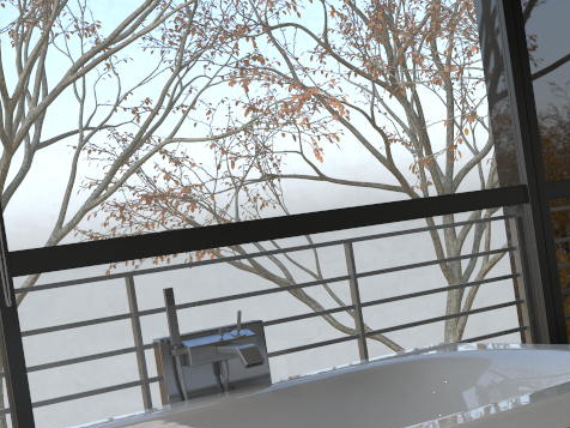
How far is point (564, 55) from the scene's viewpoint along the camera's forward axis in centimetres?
493

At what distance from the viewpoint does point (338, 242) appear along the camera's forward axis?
25.9 ft

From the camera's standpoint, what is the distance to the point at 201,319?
5.66m

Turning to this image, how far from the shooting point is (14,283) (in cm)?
535

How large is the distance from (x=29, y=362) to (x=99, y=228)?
785 mm

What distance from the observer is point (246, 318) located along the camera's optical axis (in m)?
5.82

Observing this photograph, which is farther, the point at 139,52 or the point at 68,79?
the point at 68,79

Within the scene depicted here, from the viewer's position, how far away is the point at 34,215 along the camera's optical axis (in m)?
5.43

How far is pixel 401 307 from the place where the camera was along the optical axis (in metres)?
6.48

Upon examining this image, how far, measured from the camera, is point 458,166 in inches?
275

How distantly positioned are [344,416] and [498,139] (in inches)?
247

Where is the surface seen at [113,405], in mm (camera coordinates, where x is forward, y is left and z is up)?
(5392, 867, -970)

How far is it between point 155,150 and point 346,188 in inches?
413

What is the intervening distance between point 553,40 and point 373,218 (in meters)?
1.25

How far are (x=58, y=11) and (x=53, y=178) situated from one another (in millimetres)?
11250

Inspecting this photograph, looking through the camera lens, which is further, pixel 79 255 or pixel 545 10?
pixel 545 10

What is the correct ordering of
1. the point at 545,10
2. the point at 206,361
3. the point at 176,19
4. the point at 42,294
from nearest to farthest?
the point at 206,361 < the point at 545,10 < the point at 42,294 < the point at 176,19

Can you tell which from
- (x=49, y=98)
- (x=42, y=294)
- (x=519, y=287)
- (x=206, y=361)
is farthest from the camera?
(x=49, y=98)

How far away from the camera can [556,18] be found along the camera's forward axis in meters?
4.95

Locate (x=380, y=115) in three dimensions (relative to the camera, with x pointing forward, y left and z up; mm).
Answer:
(6636, -596, 612)

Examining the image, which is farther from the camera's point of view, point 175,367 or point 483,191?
point 483,191

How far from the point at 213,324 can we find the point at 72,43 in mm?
1682

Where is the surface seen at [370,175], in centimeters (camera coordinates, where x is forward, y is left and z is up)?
(657, -53, 24)
